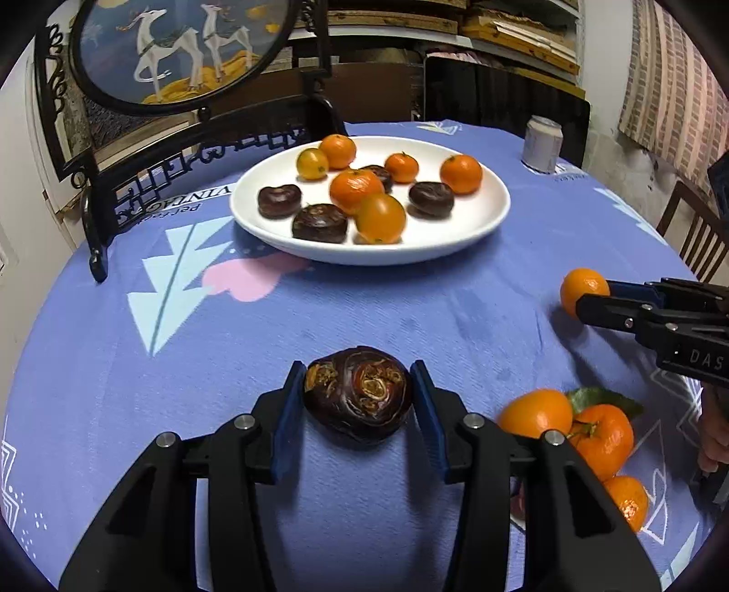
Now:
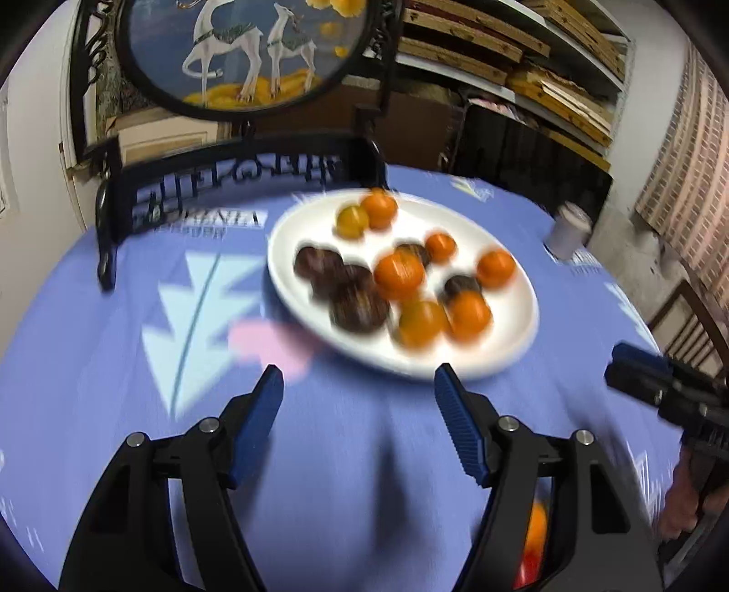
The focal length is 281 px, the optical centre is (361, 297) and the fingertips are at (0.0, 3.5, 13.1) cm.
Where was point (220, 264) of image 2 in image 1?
[196, 228]
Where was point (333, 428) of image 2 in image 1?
[299, 329]
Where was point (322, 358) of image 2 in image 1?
[288, 275]
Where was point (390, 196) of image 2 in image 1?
[346, 138]
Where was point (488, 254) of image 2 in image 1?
[448, 159]
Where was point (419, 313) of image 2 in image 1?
[372, 206]
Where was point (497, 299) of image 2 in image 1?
[468, 200]
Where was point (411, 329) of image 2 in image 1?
[368, 225]
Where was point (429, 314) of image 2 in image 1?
[384, 205]
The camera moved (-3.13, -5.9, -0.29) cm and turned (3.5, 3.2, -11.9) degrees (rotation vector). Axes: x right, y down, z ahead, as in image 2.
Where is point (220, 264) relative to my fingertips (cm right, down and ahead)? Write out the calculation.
In image 1: (196, 228)
Lens distortion: too large to triangulate
Estimated depth ~ 24.3 cm
Right of the camera ~ -13.5 cm
Down from the camera ~ -3.1 cm
From the fingertips = (right, down, depth) - fingertips = (-13.5, -3.1, 24.3) - (0.0, 3.5, 13.1) = (-13.5, -6.6, 11.2) cm
Between the fingers? no
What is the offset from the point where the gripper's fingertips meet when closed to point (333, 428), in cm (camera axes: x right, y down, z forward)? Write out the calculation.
In image 1: (299, 329)
Lens distortion: too large to triangulate
Estimated depth ~ 15.9 cm
Right of the camera ~ -1.7 cm
Down from the camera ~ 8.1 cm
From the fingertips = (right, down, depth) - fingertips = (-1.7, 8.1, 15.9) - (0.0, 3.5, 13.1) = (-1.7, 4.6, 2.8) cm
Between the fingers? no
